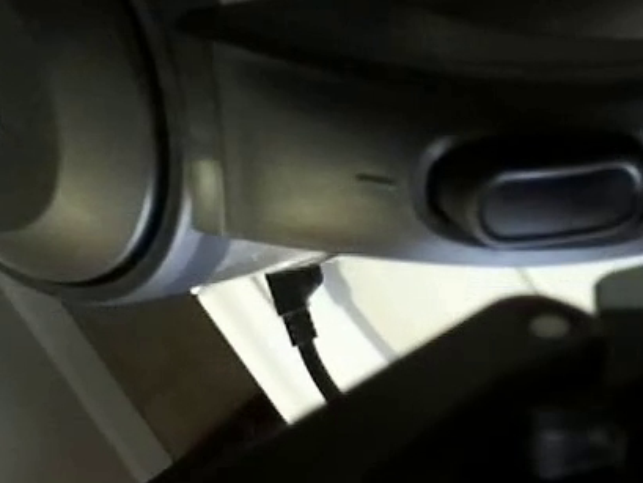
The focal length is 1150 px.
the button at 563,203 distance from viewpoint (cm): 18.1
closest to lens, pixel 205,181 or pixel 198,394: pixel 205,181
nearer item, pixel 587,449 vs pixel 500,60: pixel 587,449
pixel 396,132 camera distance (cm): 18.3
